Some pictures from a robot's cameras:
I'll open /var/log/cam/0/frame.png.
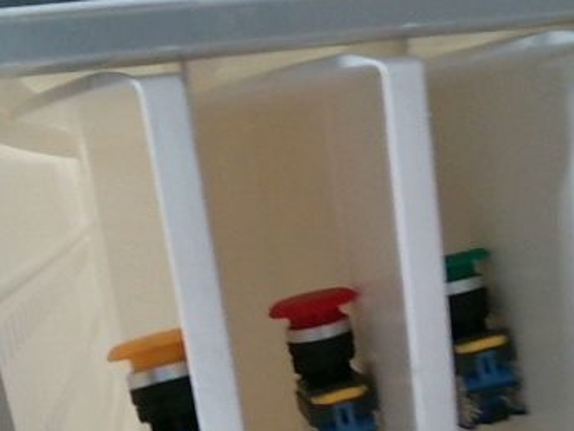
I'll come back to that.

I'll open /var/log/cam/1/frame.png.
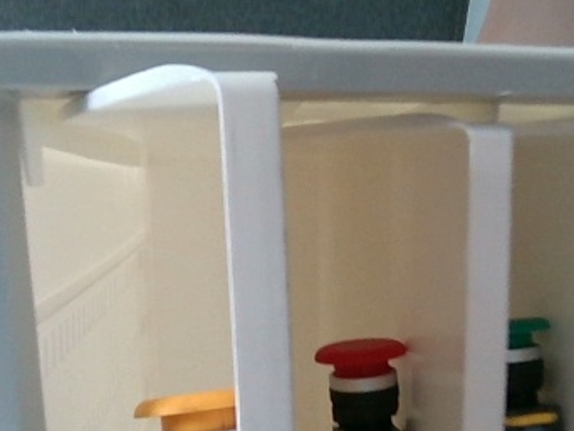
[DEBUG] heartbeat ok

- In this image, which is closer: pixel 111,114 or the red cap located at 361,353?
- pixel 111,114
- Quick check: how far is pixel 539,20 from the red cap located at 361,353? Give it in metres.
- 0.337 metres
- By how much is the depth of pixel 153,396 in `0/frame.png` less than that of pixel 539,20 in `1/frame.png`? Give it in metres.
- 0.258 metres
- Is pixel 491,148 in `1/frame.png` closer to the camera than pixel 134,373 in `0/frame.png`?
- yes
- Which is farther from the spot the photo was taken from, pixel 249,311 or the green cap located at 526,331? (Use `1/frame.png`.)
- the green cap located at 526,331
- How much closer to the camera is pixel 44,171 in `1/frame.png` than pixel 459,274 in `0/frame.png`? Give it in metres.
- 0.074 metres
